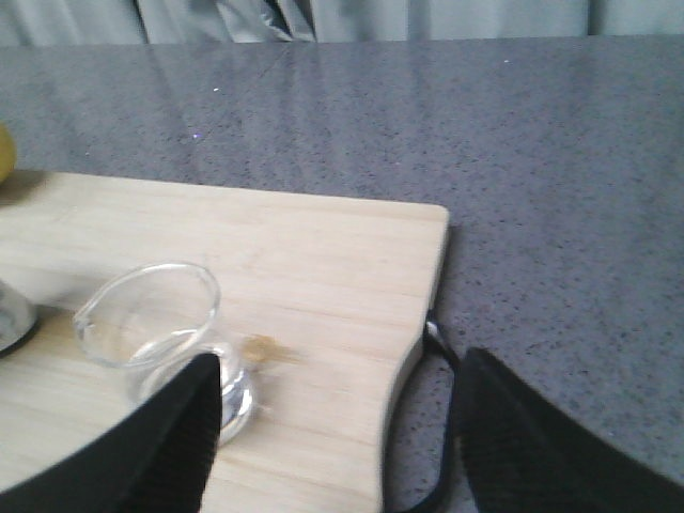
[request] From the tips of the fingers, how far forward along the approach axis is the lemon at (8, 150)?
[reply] approximately 10.4 inches
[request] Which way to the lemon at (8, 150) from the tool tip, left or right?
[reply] left
